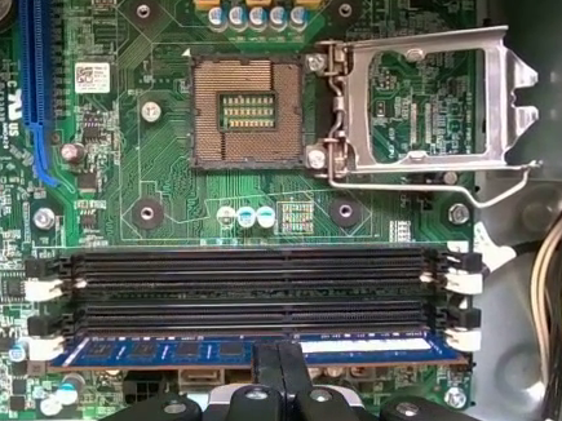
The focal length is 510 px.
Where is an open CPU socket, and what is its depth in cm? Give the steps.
Position in the image: (242, 111)
Edge pixels: (248, 58), (248, 167)
Size in the image = 167 - 58 = 109 px
Actual size ~ 4.0 cm
Depth = focal length * actual size / size in the image = 510 * 4.0 / 109 = 18.7 cm
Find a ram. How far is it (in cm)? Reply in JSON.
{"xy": [175, 351], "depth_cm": 17.6}
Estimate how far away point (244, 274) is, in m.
0.191
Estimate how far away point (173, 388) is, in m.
0.188
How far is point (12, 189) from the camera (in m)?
0.193
